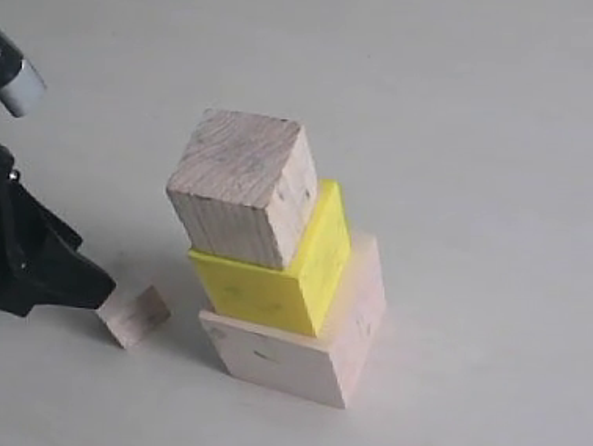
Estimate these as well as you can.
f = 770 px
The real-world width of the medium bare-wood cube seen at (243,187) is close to 7 centimetres.
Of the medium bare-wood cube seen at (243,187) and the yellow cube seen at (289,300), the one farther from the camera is the yellow cube.
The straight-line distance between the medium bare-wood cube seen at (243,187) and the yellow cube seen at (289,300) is 7 centimetres.
